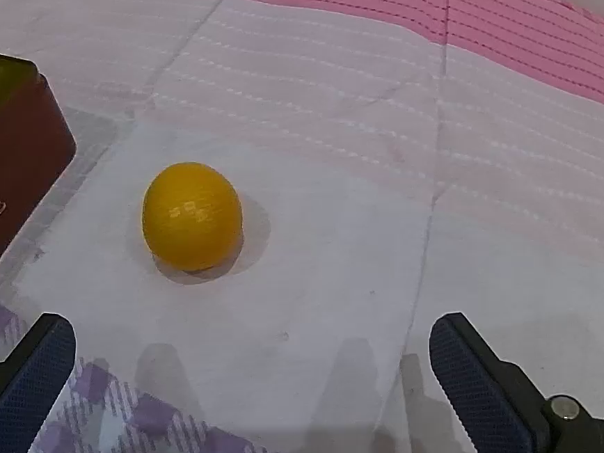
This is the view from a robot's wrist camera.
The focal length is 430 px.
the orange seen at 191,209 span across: 3 cm
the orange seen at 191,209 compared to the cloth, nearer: the orange
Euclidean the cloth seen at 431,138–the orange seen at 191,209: 12 cm
